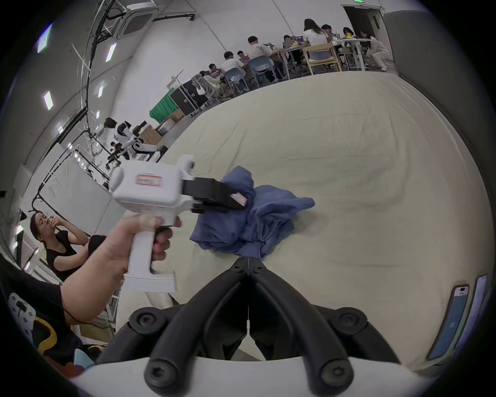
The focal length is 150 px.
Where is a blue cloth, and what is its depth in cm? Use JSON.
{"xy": [250, 232], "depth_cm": 28.1}
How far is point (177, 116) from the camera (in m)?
6.23
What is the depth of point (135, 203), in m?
0.17
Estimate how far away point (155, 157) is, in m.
2.23
